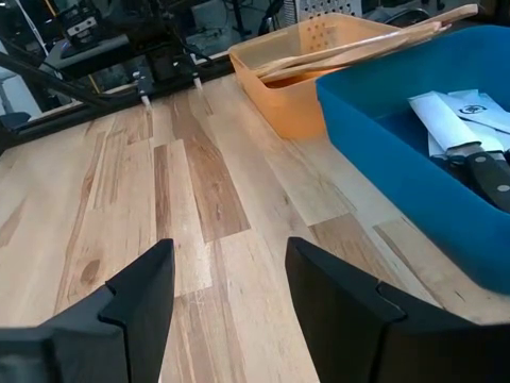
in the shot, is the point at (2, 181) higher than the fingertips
yes

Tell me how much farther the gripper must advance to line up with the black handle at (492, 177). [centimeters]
13 cm

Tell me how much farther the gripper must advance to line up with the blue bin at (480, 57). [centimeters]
29 cm

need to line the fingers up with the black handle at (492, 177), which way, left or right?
right

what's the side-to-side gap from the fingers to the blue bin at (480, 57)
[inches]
11 in to the right

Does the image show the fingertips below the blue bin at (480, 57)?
yes

